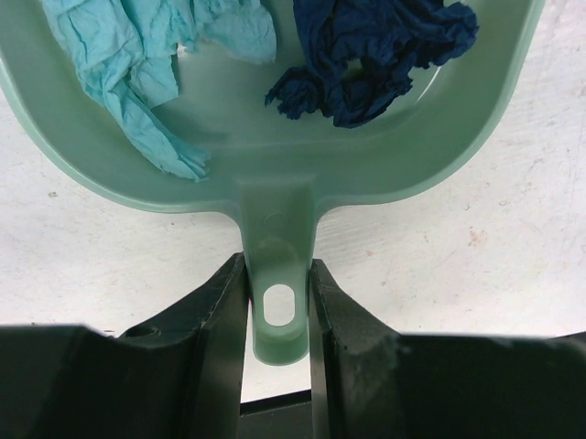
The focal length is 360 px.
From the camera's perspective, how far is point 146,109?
11.8 cm

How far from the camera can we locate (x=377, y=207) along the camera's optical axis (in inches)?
6.45

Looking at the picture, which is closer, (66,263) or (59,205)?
(59,205)

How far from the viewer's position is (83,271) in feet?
0.575

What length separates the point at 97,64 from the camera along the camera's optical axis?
0.351ft

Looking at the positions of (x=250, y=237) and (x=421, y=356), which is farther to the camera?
(x=250, y=237)

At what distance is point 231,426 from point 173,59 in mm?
115

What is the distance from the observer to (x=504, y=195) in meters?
0.165

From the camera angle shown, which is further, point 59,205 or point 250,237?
point 59,205

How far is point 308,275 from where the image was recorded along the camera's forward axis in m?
0.134

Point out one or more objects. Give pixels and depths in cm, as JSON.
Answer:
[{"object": "mint-green dustpan", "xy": [275, 174], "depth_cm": 12.5}]

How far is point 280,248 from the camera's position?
12.8 cm

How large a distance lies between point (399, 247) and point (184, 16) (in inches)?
5.38

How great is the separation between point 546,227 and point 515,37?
118 mm

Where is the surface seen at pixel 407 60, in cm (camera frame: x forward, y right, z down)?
(10.4, 3.4, -4.8)

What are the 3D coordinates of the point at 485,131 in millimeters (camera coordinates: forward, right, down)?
(109, 59, -28)

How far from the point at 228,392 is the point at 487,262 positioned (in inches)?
6.28

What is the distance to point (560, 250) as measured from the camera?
0.635ft
